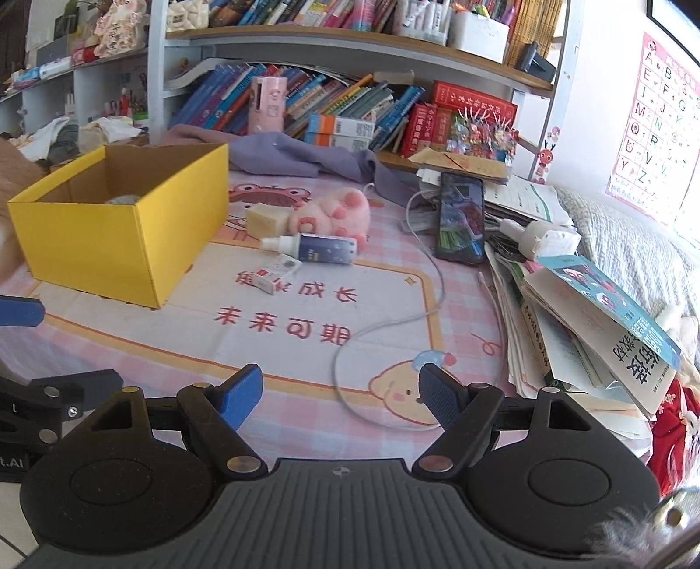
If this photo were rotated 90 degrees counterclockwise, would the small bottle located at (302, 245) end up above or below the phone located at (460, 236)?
below
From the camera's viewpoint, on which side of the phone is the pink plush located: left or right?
left
